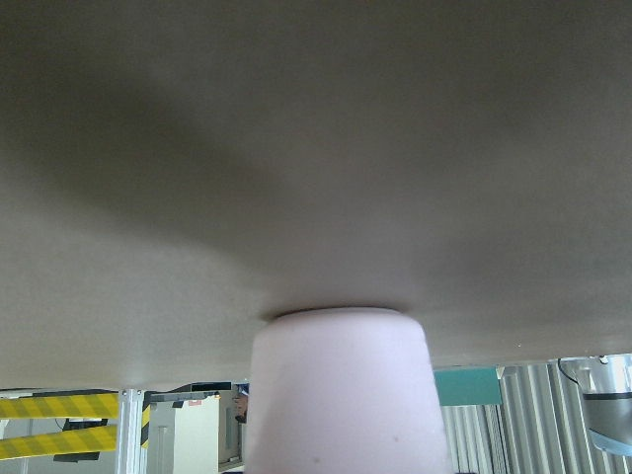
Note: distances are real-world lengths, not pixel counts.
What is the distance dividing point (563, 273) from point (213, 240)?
7.8 cm

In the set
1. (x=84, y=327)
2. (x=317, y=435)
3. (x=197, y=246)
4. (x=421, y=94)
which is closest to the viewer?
(x=421, y=94)

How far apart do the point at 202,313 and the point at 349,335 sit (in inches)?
1.62

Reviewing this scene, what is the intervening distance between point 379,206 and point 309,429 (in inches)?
2.59

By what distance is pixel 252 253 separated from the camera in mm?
74

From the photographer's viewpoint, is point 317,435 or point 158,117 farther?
point 317,435

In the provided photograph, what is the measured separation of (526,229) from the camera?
0.071 metres

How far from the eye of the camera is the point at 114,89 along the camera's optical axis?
0.037 m

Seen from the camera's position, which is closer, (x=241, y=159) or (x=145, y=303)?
(x=241, y=159)

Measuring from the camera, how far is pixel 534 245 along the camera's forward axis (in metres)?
0.079

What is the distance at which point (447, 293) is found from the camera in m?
0.117

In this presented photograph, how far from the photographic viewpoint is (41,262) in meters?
0.072

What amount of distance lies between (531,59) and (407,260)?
0.051 metres

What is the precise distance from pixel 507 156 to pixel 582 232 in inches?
1.38

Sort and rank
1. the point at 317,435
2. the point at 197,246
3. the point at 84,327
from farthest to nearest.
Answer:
the point at 84,327 > the point at 317,435 > the point at 197,246

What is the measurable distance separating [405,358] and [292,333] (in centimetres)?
2.9

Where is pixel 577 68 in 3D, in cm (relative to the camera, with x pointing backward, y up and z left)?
(-3.7, 1.4, -2.1)

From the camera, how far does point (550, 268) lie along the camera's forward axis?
0.316 feet

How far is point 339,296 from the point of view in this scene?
112mm

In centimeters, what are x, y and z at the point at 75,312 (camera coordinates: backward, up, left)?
(-11.4, -1.8, 6.0)

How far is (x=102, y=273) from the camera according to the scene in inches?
3.15

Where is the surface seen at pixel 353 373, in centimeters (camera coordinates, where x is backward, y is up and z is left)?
(-10.8, -3.2, -0.9)

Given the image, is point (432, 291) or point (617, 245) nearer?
point (617, 245)
